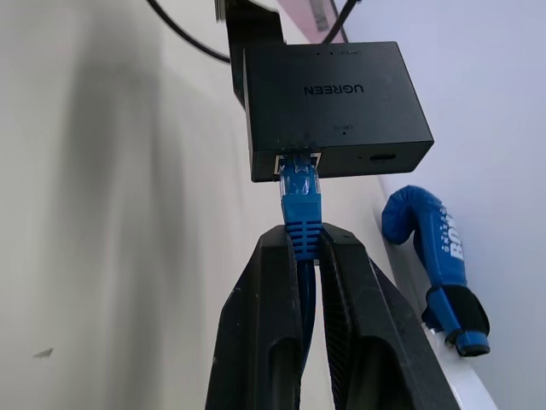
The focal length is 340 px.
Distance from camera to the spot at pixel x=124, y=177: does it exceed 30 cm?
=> No.
